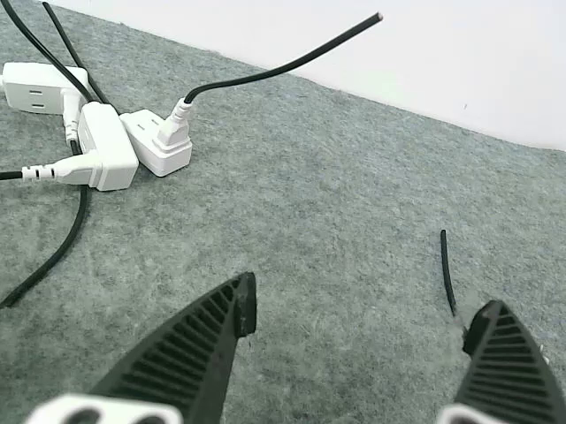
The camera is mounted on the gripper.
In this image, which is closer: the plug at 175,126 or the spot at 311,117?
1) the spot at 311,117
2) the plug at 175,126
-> 2
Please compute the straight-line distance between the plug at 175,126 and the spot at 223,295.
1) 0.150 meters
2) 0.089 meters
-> 1
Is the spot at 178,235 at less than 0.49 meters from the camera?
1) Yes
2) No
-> 1
